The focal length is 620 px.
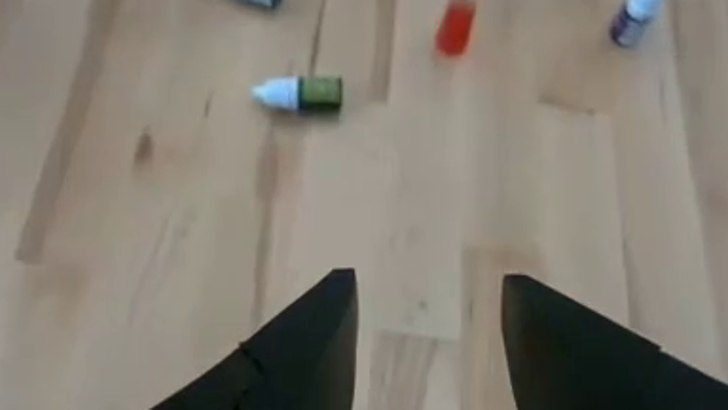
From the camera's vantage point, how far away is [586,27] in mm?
379

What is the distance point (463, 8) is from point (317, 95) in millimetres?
94

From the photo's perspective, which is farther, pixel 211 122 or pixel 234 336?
pixel 211 122

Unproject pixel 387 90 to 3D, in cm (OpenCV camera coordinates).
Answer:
(1.4, -6.6, 35.0)

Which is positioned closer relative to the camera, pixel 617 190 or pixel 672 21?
pixel 617 190

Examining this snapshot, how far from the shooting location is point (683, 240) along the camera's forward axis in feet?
1.075

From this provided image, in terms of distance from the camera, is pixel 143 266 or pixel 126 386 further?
pixel 143 266

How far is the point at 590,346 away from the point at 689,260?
11.29 inches

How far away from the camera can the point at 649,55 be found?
37.4cm

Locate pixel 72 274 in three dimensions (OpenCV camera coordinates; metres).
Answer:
(-0.139, 0.033, 0.295)

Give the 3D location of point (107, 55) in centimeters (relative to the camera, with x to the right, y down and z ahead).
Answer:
(-14.4, -8.3, 34.4)

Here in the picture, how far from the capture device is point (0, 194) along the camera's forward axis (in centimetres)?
30.8

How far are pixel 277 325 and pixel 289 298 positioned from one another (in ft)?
0.719

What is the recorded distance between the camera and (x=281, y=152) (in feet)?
1.079

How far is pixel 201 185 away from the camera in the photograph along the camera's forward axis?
318mm

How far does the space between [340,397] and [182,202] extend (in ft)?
0.801

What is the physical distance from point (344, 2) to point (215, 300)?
7.64 inches

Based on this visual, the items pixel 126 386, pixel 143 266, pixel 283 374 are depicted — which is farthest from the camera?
pixel 143 266

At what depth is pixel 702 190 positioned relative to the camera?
340mm

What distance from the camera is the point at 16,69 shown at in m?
0.336

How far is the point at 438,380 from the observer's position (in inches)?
11.40

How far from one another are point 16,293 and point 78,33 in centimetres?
15.1

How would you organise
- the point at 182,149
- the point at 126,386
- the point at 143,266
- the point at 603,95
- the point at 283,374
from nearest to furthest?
the point at 283,374 < the point at 126,386 < the point at 143,266 < the point at 182,149 < the point at 603,95
